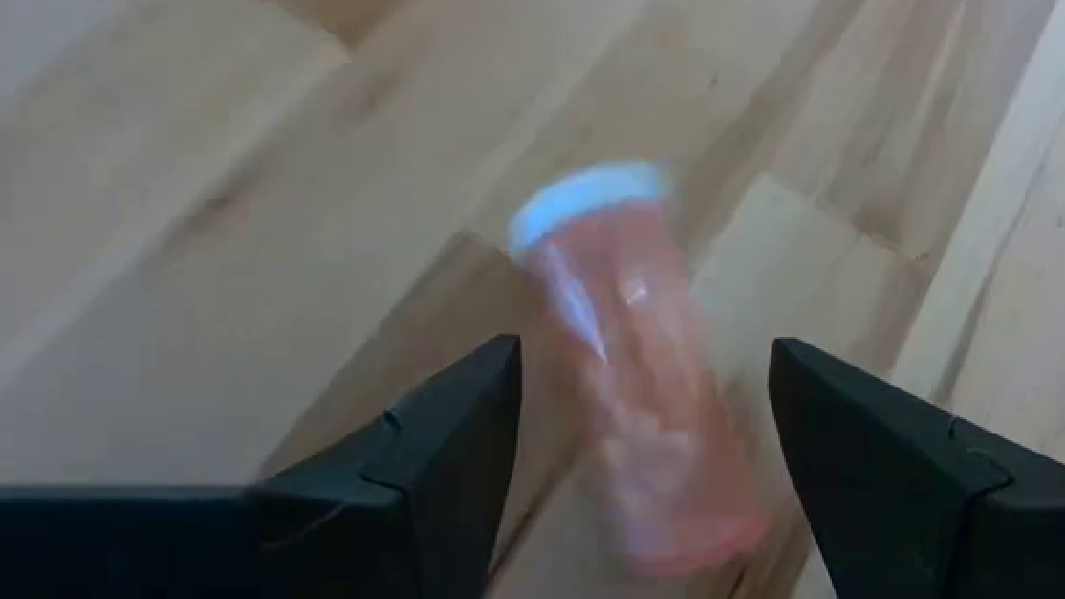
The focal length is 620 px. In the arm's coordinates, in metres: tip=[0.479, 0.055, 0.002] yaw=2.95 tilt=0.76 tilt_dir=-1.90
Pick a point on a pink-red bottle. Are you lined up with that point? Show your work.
Pink-red bottle: at (635, 387)
Spot straight below the gripper: (656, 370)
Gap right in the picture ≈ -0.003 m
Gap up in the picture ≈ -0.004 m
Picture right, in the arm's axes = (cos(yaw), sin(yaw)) = (cos(2.95), sin(2.95)) = (-0.982, 0.190)
Picture up, in the arm's axes = (-sin(yaw), cos(yaw)) = (-0.190, -0.982)
Move = gap right × picture right + gap up × picture up = -0.003 × (-0.982, 0.190) + (-0.004) × (-0.190, -0.982) = (0.004, 0.003) m
New position = tip + move = (0.479, 0.055) + (0.004, 0.003) = (0.483, 0.058) m
Distance to move = √(0.004² + 0.003²) = 0.005 m
Lined up (within 0.02 m)? 0.005 < 0.02, so yes
